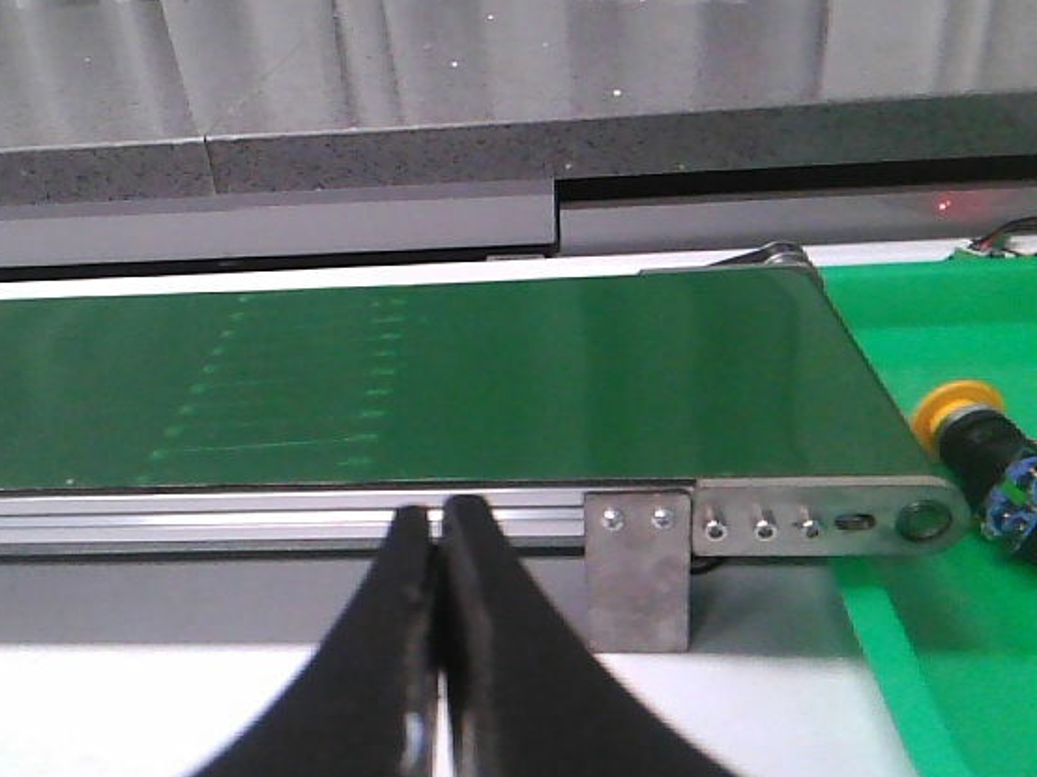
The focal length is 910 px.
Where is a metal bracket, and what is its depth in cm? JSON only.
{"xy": [635, 528], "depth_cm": 29.2}
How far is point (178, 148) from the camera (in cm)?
57.8
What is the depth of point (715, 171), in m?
0.577
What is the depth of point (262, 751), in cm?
6.6
